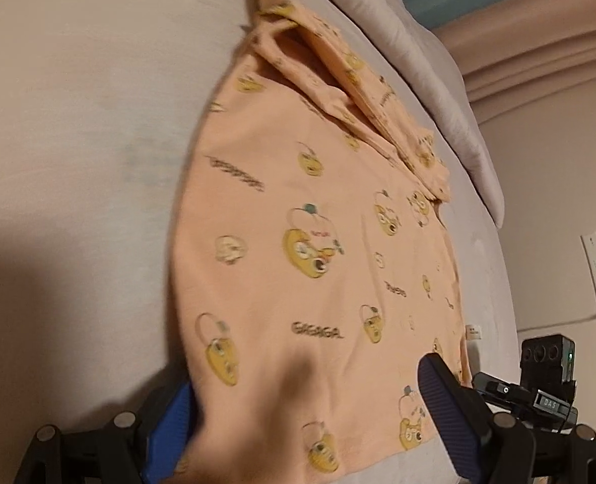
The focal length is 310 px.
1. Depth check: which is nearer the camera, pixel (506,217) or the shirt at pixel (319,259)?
The shirt at pixel (319,259) is nearer.
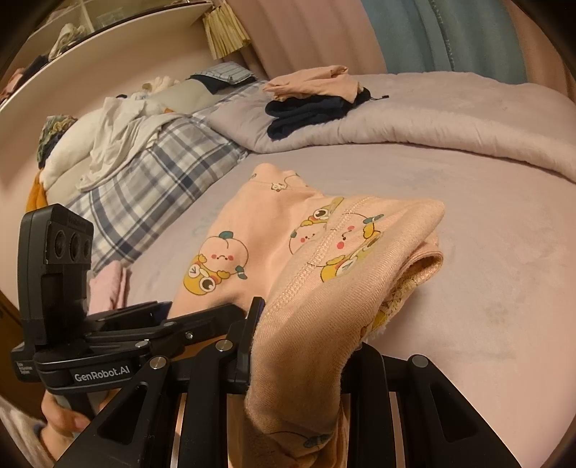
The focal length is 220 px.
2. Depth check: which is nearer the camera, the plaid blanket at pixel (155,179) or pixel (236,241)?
Pixel (236,241) is nearer.
